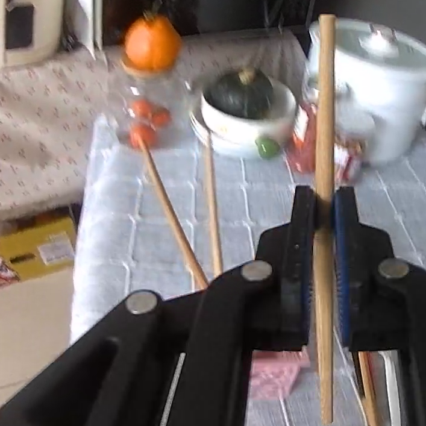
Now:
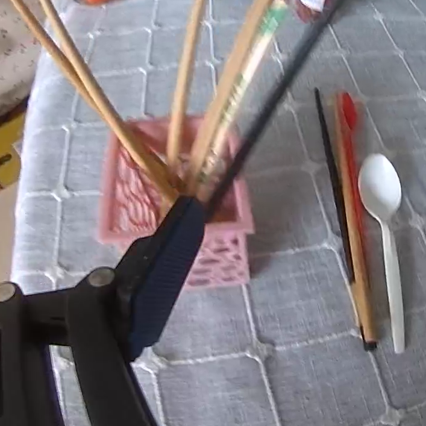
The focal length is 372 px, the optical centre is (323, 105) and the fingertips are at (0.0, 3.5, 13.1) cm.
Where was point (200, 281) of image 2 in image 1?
[251, 395]
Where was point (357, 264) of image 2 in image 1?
[366, 384]
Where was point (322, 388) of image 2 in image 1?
out of view
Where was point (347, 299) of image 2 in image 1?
[358, 408]
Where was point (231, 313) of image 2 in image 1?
[272, 418]
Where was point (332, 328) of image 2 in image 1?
out of view
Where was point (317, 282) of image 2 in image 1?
[336, 397]
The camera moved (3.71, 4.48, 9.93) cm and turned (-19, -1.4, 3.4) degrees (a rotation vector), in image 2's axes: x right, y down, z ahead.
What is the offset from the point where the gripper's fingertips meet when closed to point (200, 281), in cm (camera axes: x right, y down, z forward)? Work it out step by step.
Match in image 1: (251, 395)
Lens distortion: noticeable, but triangulation still works here
Corrected for the turn = (251, 395) rotated by (19, 1.4, -3.4) degrees = (283, 235)
Shift in x = 283 - 200 = 83 px
Pixels from centre = 283 - 323 = -40 px
Depth = (focal length × move right - pixels from centre × move ahead) / shift = (372 × 3.71 - (-40) × 9.93) / 83 = (1380.12 - (-397.2)) / 83 = 1777.32 / 83 = 21.4 cm
Right of the camera ≈ -8.1 cm
Down from the camera ≈ 11.5 cm
Offset = (right, down, depth) - fingertips = (-8.1, 11.5, 21.4) - (0.0, 3.5, 13.1) = (-8.1, 8.0, 8.3) cm
Between the fingers? no
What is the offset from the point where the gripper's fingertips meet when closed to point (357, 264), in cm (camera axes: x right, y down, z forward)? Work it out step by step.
Match in image 1: (366, 384)
Lens distortion: too large to triangulate
Depth by eye ≈ 24.7 cm
Right of the camera ≈ 2.4 cm
Down from the camera ≈ 11.3 cm
Offset = (right, down, depth) - fingertips = (2.4, 11.3, 24.7) - (0.0, 3.5, 13.1) = (2.4, 7.8, 11.6) cm
Between the fingers? no
